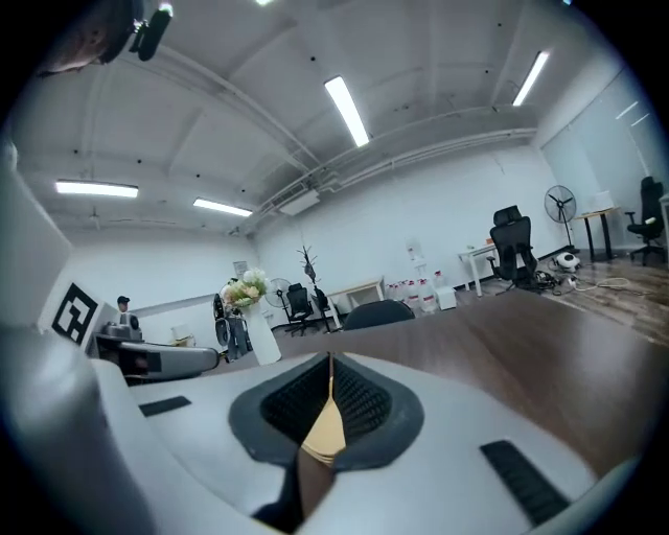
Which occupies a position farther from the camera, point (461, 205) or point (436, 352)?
point (461, 205)

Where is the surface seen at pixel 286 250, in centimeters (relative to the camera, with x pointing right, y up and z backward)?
(-124.4, 65.4, -407.8)

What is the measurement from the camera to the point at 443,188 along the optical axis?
98.33 inches

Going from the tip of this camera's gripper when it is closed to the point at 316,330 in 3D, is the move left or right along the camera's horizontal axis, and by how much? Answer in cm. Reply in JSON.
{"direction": "left", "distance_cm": 35.4}

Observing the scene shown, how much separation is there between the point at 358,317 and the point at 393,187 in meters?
3.059

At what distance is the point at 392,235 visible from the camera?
2.997 metres

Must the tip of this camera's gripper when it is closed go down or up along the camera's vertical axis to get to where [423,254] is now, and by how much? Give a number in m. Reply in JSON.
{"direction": "up", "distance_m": 0.442}

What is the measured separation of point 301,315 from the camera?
3.226 m

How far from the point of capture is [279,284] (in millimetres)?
3979

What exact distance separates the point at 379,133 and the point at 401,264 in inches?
107.85

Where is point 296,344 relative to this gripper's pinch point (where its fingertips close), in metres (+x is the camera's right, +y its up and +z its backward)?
(-0.160, -0.257, -0.556)

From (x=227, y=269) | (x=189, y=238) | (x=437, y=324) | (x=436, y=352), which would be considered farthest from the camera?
(x=227, y=269)

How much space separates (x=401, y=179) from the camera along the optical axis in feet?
9.234

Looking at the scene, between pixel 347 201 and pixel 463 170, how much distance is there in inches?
99.90

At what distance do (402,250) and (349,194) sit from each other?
1.679 metres

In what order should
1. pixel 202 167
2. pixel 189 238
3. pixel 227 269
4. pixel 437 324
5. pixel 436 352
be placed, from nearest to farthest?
pixel 436 352 < pixel 437 324 < pixel 202 167 < pixel 189 238 < pixel 227 269

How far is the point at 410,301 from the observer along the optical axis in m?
2.638

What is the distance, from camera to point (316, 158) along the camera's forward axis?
2.649 m

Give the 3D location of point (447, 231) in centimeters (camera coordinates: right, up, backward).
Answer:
(214.1, 81.6, -254.0)

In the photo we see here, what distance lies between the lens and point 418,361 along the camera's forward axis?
303 millimetres

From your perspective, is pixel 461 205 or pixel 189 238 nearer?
pixel 461 205

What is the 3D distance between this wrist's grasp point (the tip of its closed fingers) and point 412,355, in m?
0.328

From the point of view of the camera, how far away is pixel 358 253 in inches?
130.70

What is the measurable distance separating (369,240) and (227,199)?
319.4 centimetres

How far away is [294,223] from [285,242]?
1.882 ft

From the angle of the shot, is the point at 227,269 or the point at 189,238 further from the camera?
the point at 227,269

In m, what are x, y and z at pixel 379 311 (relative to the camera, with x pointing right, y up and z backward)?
(0.254, -0.205, -0.841)
